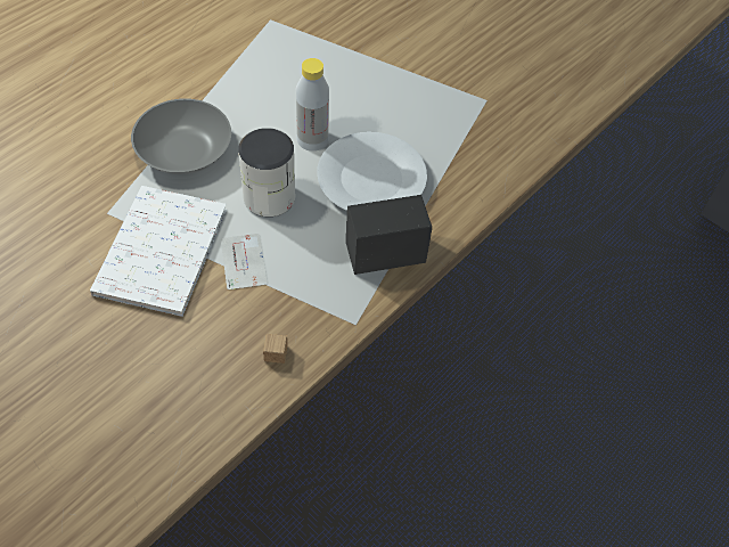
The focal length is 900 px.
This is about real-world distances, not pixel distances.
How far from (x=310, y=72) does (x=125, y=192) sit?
12.43 inches

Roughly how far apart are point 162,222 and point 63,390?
26.9 centimetres

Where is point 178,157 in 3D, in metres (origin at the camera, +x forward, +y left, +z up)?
(1.315, 0.274, 0.170)

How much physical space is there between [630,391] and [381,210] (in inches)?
39.75

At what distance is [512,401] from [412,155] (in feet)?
2.580

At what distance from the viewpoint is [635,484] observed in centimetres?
183.0

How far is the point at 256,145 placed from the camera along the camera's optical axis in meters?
1.195

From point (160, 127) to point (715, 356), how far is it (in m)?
1.342

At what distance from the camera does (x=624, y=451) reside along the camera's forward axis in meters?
1.870

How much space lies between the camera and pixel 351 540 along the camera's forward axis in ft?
5.704

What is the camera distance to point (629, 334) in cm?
203.1

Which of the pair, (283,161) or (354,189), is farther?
(354,189)

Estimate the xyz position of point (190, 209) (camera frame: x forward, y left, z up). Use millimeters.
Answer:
(1252, 243, 90)

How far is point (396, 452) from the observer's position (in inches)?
72.62

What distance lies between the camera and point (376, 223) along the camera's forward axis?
116.3 centimetres

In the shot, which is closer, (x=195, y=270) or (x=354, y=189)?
(x=195, y=270)

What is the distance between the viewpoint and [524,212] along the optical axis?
2.215 metres

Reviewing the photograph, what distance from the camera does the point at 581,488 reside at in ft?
5.974

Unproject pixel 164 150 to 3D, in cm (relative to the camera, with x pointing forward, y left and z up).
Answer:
(132.1, 29.5, 18.1)

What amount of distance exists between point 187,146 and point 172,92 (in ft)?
0.393
